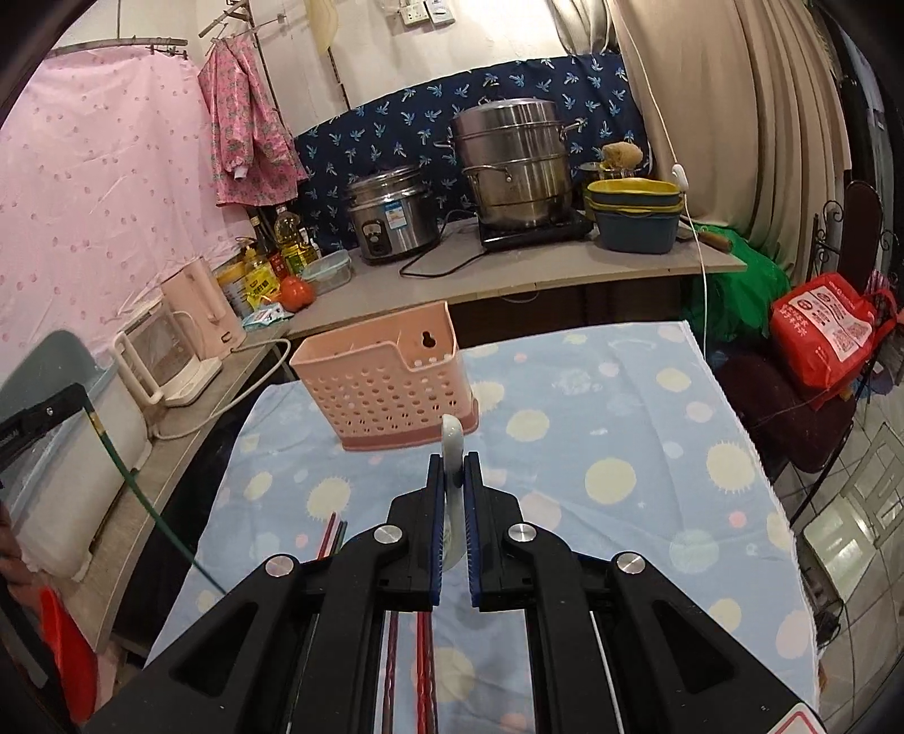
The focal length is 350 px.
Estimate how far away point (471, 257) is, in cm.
82.6
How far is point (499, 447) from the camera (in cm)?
38.3
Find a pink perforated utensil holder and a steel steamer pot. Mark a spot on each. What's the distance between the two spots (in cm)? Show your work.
Pink perforated utensil holder: pixel (384, 378), depth ~ 36.7 cm
Steel steamer pot: pixel (509, 144), depth ~ 64.1 cm
Gap across the image ~ 55.5 cm
Depth gap = 64.1 - 36.7 = 27.4 cm
Total distance = sqrt(gap across the image**2 + depth gap**2) = sqrt(55.5**2 + 27.4**2) = 61.9 cm
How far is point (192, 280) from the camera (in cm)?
58.0
